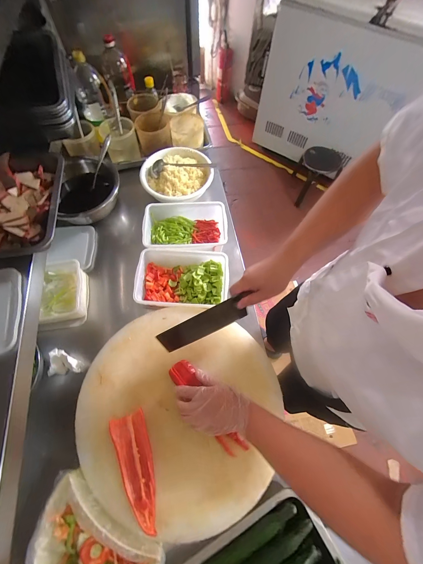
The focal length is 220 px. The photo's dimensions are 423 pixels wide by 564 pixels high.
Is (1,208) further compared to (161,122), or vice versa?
(161,122)

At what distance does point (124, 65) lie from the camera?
82.6 cm

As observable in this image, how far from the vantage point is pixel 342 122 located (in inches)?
66.86

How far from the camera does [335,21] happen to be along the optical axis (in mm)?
1361

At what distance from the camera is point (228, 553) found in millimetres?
414

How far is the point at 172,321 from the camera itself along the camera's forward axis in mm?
588

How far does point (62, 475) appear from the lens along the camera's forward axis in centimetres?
42.8

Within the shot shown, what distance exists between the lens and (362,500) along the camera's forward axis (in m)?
0.265

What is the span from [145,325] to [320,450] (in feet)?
1.440

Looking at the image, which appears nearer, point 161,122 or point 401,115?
point 401,115

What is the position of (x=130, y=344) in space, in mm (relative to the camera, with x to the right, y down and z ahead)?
(-208, 162, 550)

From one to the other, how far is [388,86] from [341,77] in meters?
0.272

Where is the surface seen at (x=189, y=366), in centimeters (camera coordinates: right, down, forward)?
(-5.8, 21.0, 53.6)

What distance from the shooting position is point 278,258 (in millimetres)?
454

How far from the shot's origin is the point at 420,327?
18.5 centimetres

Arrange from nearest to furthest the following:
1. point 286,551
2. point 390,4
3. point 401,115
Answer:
point 401,115 < point 286,551 < point 390,4

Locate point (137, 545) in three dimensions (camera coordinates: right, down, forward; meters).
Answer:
(-0.141, 0.499, 0.390)

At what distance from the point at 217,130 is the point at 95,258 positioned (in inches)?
81.99

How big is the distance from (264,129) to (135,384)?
90.34 inches

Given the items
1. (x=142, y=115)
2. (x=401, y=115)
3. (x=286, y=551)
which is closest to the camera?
(x=401, y=115)

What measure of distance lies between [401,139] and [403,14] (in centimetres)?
167.2

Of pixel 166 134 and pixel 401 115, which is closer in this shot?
pixel 401 115

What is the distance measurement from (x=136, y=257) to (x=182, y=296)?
395 millimetres
